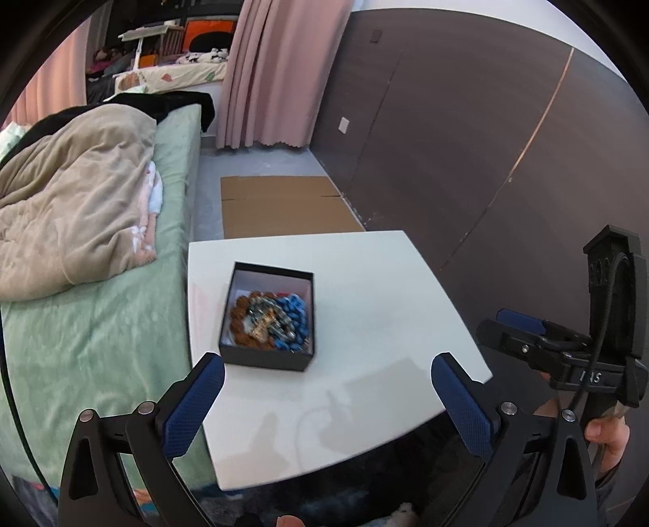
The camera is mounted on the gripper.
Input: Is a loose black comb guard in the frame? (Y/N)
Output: N
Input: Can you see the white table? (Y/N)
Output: Y
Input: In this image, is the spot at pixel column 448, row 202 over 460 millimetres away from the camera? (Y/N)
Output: Y
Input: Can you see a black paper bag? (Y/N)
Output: N
